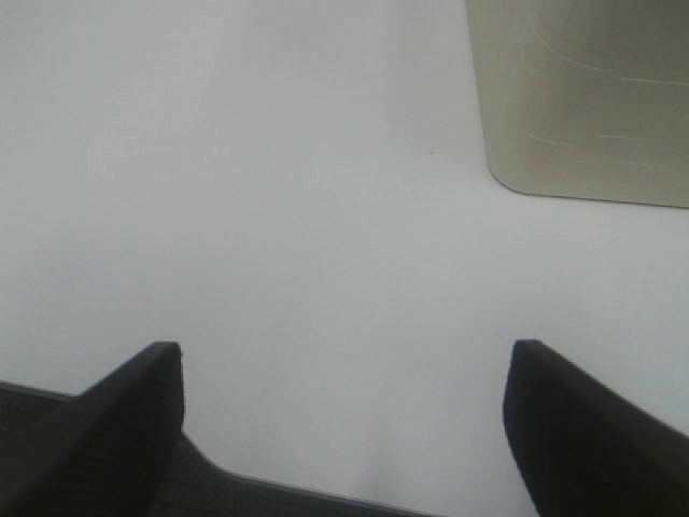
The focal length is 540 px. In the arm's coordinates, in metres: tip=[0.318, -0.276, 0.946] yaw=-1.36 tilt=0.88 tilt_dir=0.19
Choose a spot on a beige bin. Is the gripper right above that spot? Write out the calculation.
Beige bin: at (581, 96)
Going straight down, the gripper lands at: (326, 479)
Gap right in the picture ~ 0.154 m
Gap up in the picture ~ 0.208 m
Picture right, in the arm's axes = (cos(yaw), sin(yaw)) = (cos(-1.36), sin(-1.36)) = (0.209, -0.978)
Picture up, in the arm's axes = (-sin(yaw), cos(yaw)) = (0.978, 0.209)
Move = gap right * picture right + gap up * picture up = 0.154 * (0.209, -0.978) + 0.208 * (0.978, 0.209) = (0.236, -0.107) m
New position = tip + move = (0.318, -0.276) + (0.236, -0.107) = (0.554, -0.383) m
Distance to move = sqrt(0.236**2 + (-0.107)**2) = 0.259 m
Lined up (within 0.02 m)? 0.259 >= 0.02, so no
